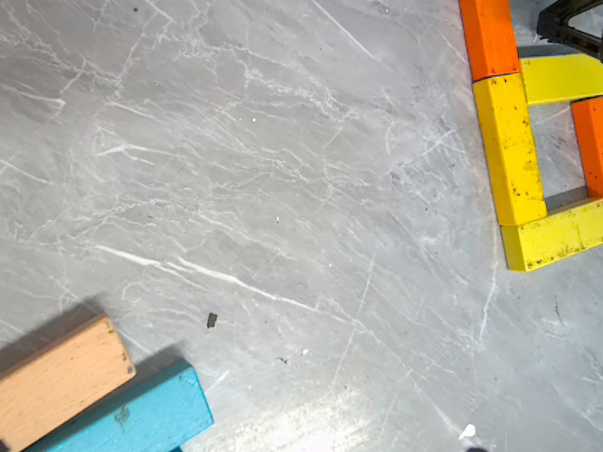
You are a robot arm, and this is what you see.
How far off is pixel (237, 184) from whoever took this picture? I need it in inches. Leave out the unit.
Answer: 10.6
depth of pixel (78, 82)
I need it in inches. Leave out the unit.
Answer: 9.1
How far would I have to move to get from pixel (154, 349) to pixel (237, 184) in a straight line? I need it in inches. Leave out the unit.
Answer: 3.5
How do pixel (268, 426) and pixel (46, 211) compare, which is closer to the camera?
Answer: pixel (46, 211)
